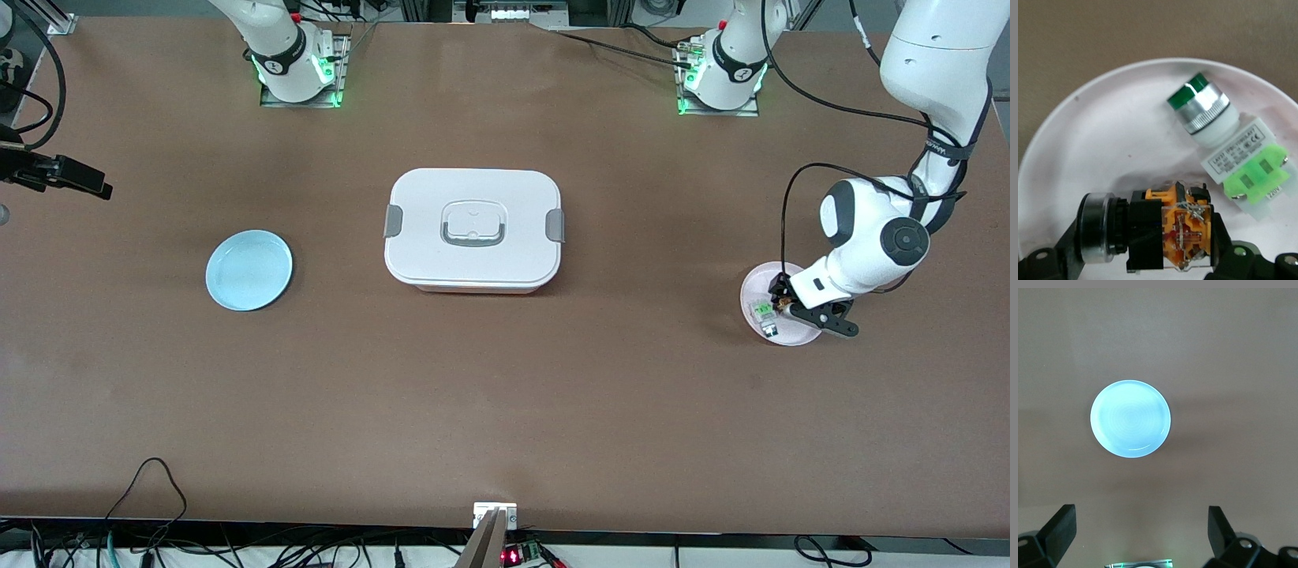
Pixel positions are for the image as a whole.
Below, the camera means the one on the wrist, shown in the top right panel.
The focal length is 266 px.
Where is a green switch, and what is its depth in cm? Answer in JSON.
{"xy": [1232, 142], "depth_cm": 12.9}
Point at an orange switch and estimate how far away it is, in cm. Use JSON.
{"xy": [1157, 234], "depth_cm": 12.7}
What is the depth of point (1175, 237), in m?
0.131
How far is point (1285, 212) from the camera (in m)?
0.160
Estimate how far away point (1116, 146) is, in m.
0.158
